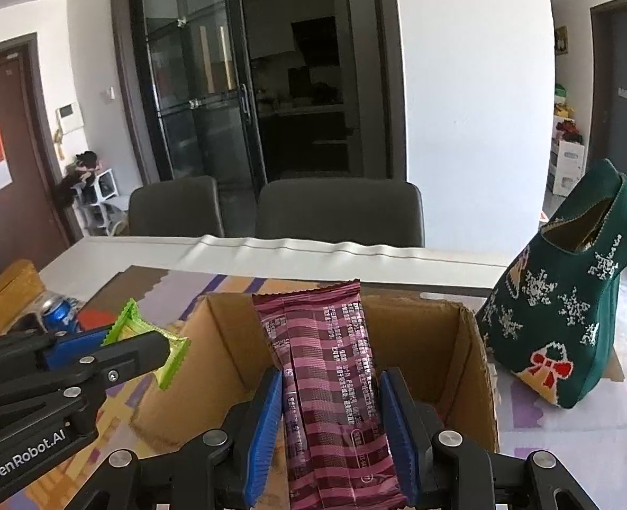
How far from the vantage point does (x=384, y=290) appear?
0.511 metres

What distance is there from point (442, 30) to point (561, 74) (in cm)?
311.6

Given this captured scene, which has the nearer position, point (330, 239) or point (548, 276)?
point (548, 276)

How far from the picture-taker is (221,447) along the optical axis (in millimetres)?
67

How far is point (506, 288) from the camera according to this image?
302 millimetres

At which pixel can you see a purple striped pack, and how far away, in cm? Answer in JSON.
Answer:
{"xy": [327, 390], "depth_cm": 10.6}

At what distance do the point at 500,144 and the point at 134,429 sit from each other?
53.06 inches

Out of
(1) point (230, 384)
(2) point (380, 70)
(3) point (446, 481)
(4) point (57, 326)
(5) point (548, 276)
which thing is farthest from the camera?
(2) point (380, 70)

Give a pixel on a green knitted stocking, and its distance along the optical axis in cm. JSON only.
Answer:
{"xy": [571, 316], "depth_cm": 23.6}

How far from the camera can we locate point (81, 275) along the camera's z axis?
0.722 meters

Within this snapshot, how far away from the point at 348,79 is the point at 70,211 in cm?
197.1

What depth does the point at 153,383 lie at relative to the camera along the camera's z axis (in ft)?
0.669

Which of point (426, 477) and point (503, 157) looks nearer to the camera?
point (426, 477)

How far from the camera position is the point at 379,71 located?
1.224m

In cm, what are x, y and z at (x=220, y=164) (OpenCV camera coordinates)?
(-51.7, -50.8, 172.8)

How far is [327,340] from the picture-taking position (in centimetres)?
11.8

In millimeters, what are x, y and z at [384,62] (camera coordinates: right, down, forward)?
(266, -773, 1114)

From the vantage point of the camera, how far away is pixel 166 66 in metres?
1.496

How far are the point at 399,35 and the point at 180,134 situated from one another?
1.305 meters
